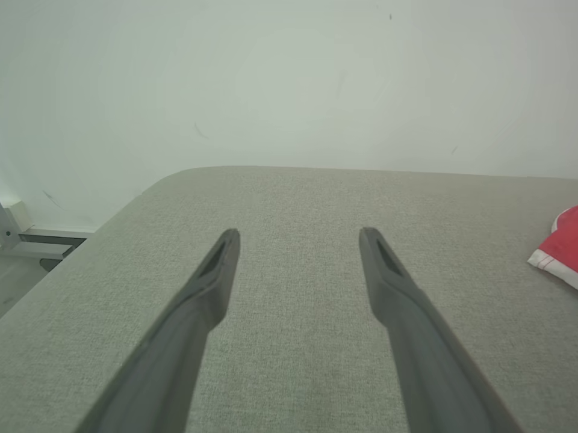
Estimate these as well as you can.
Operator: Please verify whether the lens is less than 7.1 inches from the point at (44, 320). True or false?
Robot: false
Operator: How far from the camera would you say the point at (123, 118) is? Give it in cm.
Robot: about 69.9 centimetres
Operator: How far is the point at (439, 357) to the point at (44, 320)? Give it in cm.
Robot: about 32.1 centimetres
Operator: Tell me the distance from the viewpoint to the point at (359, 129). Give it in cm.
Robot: about 65.7 centimetres
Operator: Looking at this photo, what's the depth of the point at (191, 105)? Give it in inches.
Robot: about 26.4 inches
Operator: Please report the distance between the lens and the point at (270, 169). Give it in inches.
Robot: about 20.7 inches
